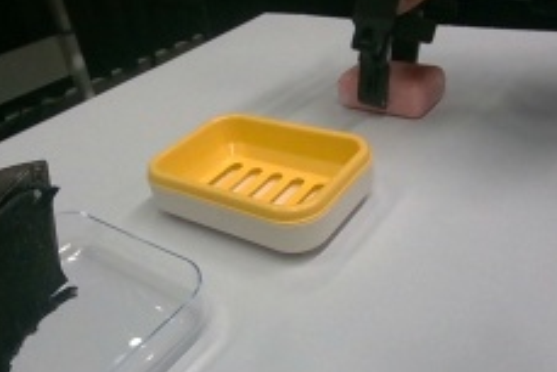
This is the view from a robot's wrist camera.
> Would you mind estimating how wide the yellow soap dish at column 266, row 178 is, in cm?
13.7 cm
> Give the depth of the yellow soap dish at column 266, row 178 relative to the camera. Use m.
0.359 m
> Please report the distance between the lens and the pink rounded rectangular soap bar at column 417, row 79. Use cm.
41.9 cm
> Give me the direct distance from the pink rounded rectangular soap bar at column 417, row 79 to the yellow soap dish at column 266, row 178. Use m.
0.155 m
